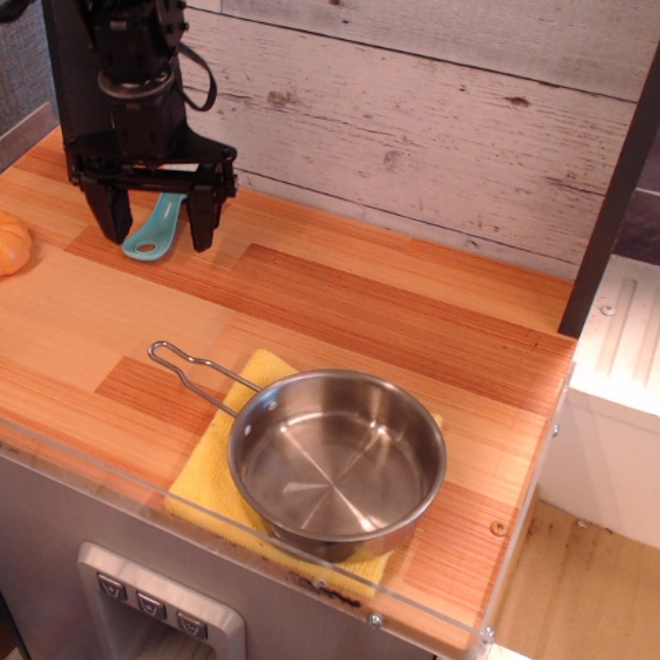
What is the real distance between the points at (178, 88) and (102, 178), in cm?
6.8
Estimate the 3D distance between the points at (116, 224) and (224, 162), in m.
0.088
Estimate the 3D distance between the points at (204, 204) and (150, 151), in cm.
4.3
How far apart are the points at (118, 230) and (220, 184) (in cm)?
8.1
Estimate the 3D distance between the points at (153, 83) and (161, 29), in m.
0.030
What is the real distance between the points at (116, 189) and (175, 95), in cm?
7.4
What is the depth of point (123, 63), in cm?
43.2
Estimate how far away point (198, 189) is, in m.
0.479
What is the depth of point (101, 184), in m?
0.490
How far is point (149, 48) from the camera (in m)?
0.423
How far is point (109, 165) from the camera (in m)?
0.500
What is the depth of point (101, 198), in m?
0.498
